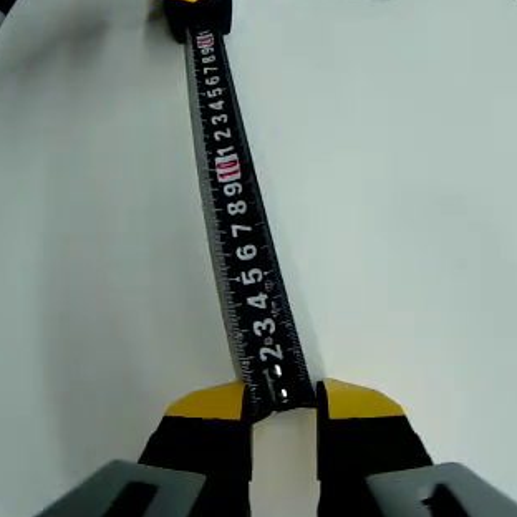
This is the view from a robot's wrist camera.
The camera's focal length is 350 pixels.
Width of the tape measure at (257, 317) please.
Answer: 2.4 cm
Could you estimate how far the tape measure at (257, 317) is from the camera?
Answer: 11.7 cm
